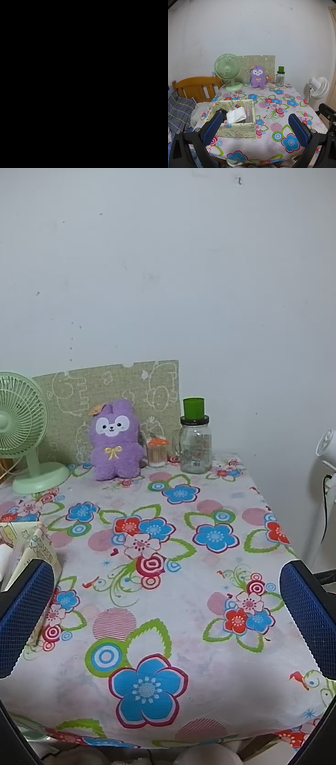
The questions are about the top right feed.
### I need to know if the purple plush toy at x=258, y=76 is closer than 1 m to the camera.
yes

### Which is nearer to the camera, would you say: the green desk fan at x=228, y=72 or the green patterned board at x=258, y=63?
the green desk fan

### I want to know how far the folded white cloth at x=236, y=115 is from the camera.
0.304 m

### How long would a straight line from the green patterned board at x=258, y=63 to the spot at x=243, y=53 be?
0.174 m

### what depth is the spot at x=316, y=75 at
0.814 m

